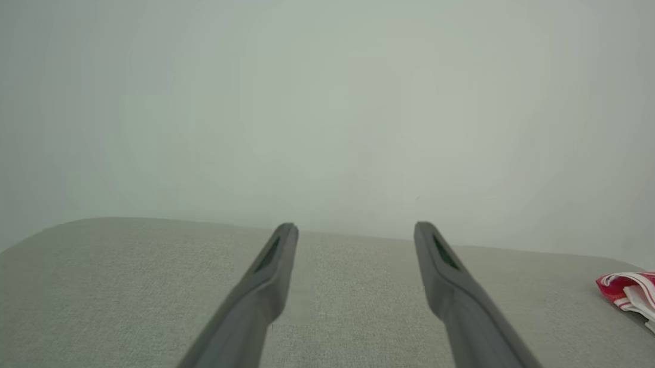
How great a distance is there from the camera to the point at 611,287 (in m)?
0.348

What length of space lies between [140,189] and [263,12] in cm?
41.1

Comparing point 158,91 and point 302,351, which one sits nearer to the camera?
point 302,351

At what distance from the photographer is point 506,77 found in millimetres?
530

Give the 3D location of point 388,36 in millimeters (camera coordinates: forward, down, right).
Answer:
(509, -262, 108)

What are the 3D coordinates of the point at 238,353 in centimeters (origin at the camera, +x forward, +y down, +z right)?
(6.2, 3.6, -1.9)

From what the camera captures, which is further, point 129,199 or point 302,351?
point 129,199

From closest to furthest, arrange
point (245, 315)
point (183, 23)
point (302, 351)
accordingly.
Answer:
point (245, 315), point (302, 351), point (183, 23)

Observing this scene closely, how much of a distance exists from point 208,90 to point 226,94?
0.033 metres

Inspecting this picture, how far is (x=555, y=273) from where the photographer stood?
0.396 metres

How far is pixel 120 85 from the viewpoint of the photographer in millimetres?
532

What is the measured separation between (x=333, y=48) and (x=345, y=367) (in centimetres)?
48.2

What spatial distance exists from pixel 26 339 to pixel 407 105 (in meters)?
0.572

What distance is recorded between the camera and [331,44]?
1.683 ft

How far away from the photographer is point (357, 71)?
0.527 meters

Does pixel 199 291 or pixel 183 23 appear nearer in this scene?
pixel 199 291

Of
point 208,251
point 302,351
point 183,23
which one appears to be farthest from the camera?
point 183,23

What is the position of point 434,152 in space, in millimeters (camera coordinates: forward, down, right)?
(575, -63, 216)

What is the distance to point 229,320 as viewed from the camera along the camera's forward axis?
0.067 meters

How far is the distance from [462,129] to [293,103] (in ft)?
1.091

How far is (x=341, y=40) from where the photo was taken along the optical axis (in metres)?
0.511

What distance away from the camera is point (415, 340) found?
25.3 cm

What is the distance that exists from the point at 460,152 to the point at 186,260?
1.689 feet
